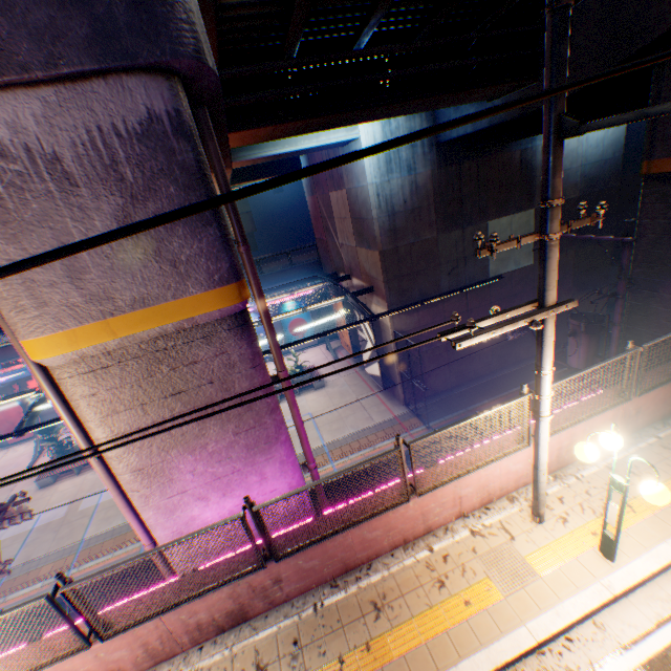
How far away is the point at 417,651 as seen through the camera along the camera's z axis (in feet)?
15.6

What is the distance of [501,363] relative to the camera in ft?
68.6

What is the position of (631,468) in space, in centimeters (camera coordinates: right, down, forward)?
(581, 260, 659)

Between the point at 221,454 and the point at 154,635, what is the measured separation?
266 cm

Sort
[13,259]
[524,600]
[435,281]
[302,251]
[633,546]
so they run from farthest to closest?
[302,251]
[435,281]
[633,546]
[524,600]
[13,259]

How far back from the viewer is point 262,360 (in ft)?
19.9

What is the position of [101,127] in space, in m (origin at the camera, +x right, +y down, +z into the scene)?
(-2.93, -2.60, 4.20)

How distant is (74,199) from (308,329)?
972 inches

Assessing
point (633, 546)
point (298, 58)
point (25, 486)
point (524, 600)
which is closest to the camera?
point (524, 600)

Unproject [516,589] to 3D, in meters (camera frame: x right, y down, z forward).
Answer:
(2.79, 3.92, 5.17)

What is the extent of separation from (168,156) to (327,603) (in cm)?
722

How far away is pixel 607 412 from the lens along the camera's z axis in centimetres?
674

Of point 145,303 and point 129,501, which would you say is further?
point 129,501

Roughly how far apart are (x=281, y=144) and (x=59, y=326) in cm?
1157

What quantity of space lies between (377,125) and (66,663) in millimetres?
17440

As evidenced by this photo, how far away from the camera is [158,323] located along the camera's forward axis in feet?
16.9

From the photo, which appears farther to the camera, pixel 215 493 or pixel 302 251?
pixel 302 251

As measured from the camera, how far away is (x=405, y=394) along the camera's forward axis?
19.4 metres

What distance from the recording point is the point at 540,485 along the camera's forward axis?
5.64 metres

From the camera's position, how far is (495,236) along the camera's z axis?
387 centimetres

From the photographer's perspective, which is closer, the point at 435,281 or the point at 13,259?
the point at 13,259

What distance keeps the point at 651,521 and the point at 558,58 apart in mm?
7045

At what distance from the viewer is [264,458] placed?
6.57 meters
